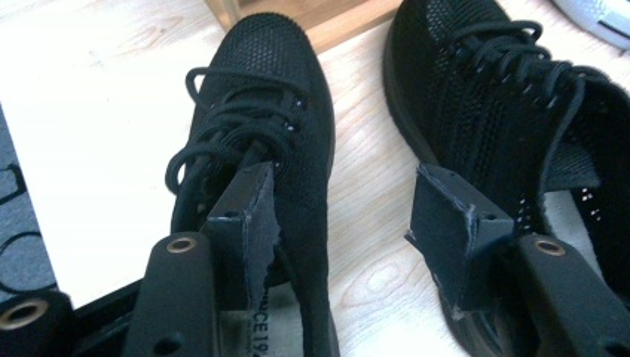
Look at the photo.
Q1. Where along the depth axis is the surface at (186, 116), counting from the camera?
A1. That's 25.7cm.

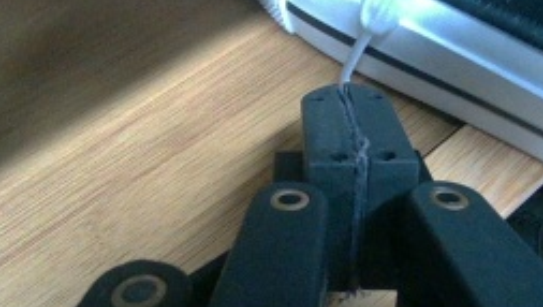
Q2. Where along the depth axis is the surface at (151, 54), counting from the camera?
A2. That's 13.6cm.

